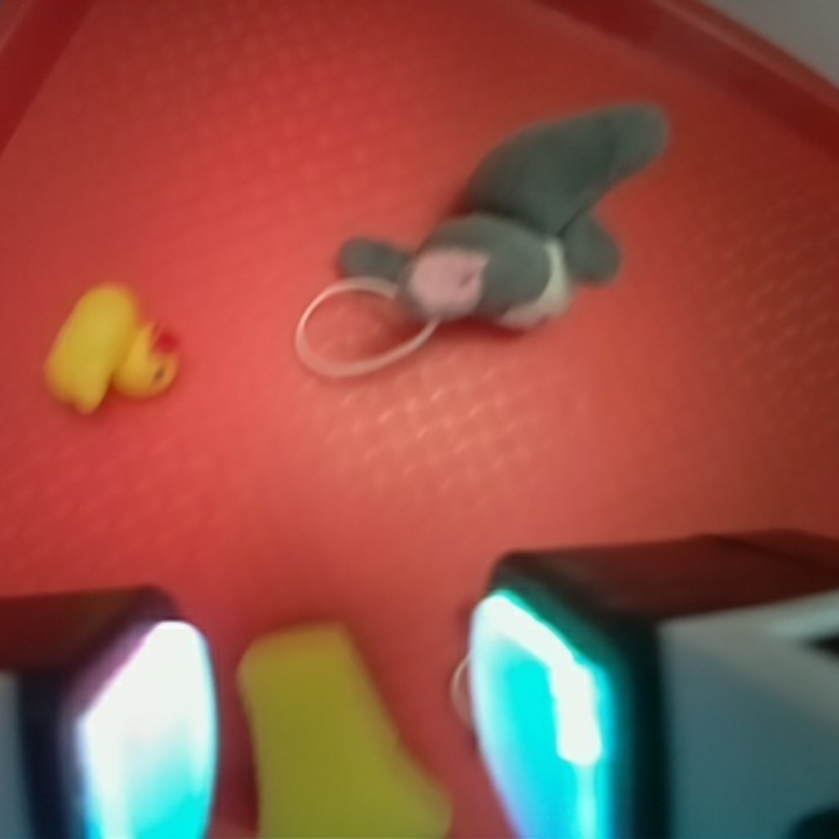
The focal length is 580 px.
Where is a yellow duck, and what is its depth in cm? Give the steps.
Pixel: (104, 348)
Opposite edges: (63, 401), (143, 324)
Size in pixels = √((143 − 63)² + (401 − 324)²) = 111 px
True size ≈ 2.8 cm
Distance = focal length × true size / size in pixels = 580 × 2.8 / 111 = 14.6 cm
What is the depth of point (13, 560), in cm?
15.2
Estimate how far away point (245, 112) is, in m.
0.171
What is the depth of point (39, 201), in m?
0.163
